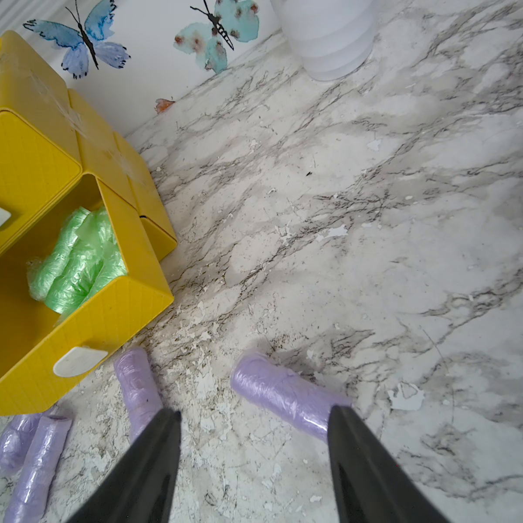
If the image were mirrored left to right before planning, on which side, left or right, would the green roll at [48, 271] appear?
Right.
Which side, right or left, should the arm veer to deliberately nudge the green roll at [48, 271]?
Left.
Looking from the bottom of the picture upward, is the green roll at [48, 271] seen later than the purple roll at [268, 384]?
Yes.
